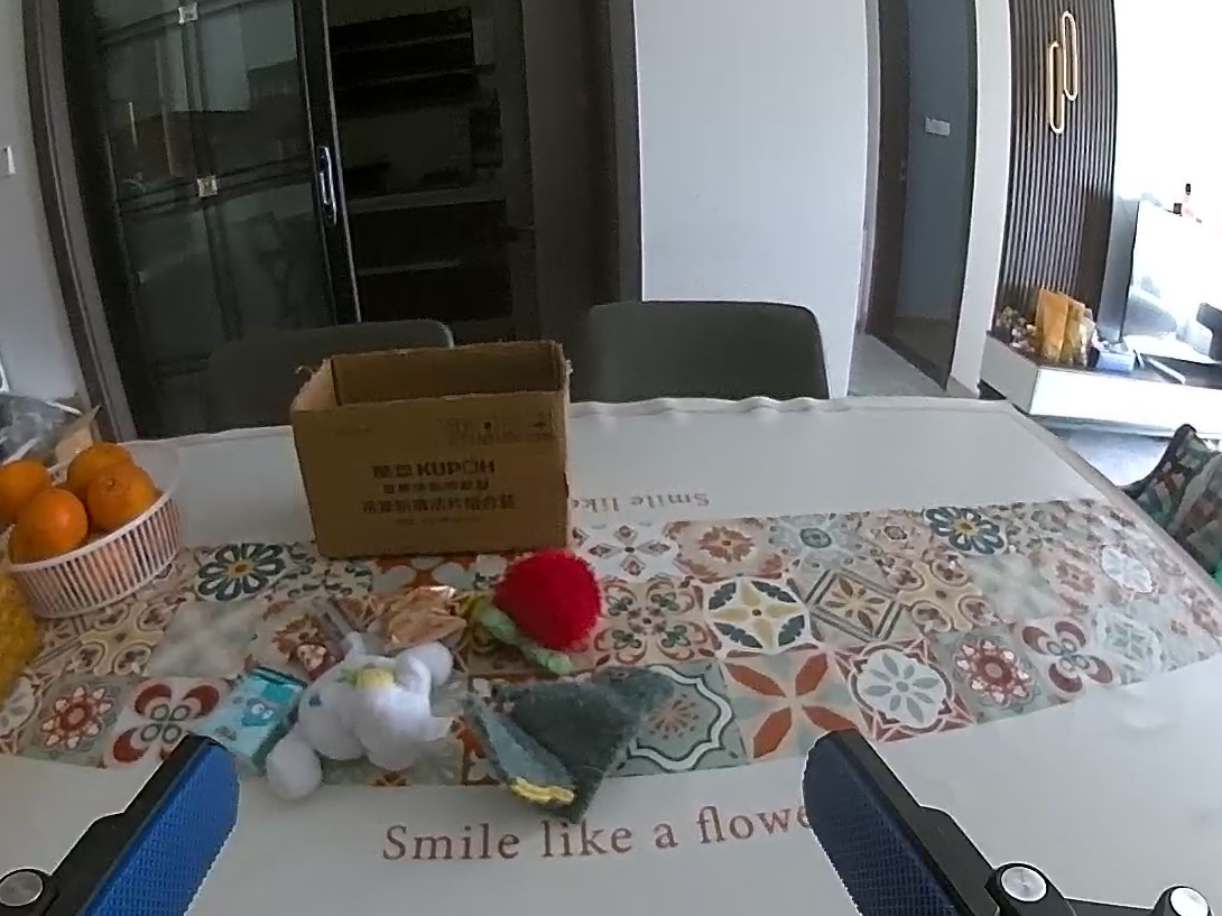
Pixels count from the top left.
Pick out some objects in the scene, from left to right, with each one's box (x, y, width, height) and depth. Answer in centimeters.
white plastic basket: [8, 444, 174, 175], 56.8 cm
orange fruit: [11, 488, 78, 74], 52.7 cm
orange fruit: [64, 443, 68, 56], 60.4 cm
orange fruit: [85, 462, 74, 69], 56.3 cm
blue tissue packet: [192, 666, 114, 108], 43.5 cm
dark gray chair: [198, 320, 255, 111], 91.1 cm
white plush toy: [266, 633, 187, 166], 40.0 cm
cardboard box: [290, 342, 280, 215], 55.9 cm
gray cloth: [470, 667, 200, 153], 40.4 cm
red plush toy: [491, 549, 111, 104], 47.6 cm
dark gray chair: [573, 302, 255, 101], 93.0 cm

